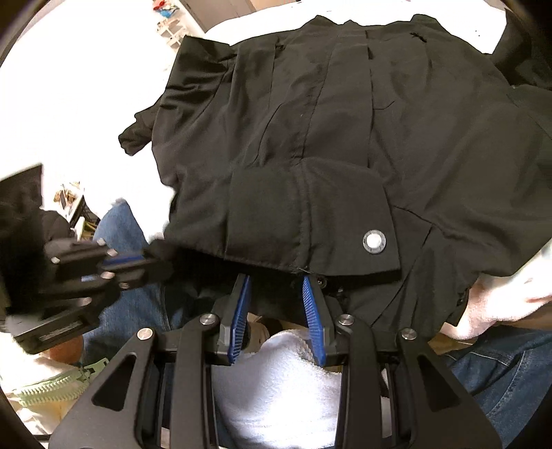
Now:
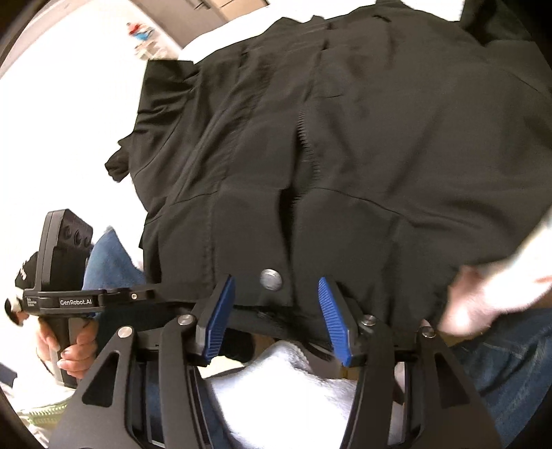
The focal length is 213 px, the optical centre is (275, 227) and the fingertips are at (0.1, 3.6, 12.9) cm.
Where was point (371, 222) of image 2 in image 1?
[410, 230]
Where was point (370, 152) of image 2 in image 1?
[411, 169]
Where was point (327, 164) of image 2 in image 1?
[378, 176]
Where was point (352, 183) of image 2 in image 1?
[397, 195]
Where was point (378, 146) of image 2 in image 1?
[419, 165]
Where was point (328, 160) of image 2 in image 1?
[378, 172]
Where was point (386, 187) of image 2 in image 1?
[424, 201]
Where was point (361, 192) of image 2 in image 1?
[403, 204]
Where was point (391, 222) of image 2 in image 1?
[428, 232]
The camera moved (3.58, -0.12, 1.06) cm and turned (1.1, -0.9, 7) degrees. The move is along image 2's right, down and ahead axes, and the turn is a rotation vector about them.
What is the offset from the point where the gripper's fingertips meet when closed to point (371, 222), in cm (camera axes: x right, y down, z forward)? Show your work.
Same point in image 1: (410, 230)
Lens distortion: too large to triangulate
Estimated depth ≈ 12.7 cm
Right of the camera ≈ 6.2 cm
Down from the camera ≈ -0.3 cm
Offset = (right, down, depth) - fingertips = (6.2, -0.3, 12.7) - (0.1, 3.6, 12.9) = (6.1, -3.9, -0.2) cm
If I closed now, would that point be between the fingertips? no
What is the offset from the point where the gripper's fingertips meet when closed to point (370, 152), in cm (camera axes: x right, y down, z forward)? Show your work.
Same point in image 1: (411, 169)
Lens distortion: too large to triangulate
Estimated depth ≈ 13.3 cm
Right of the camera ≈ 6.7 cm
Down from the camera ≈ -5.3 cm
Offset = (right, down, depth) - fingertips = (6.7, -5.3, 13.3) - (0.1, 3.6, 12.9) = (6.6, -8.9, 0.4) cm
If I closed now, would that point be between the fingertips? no
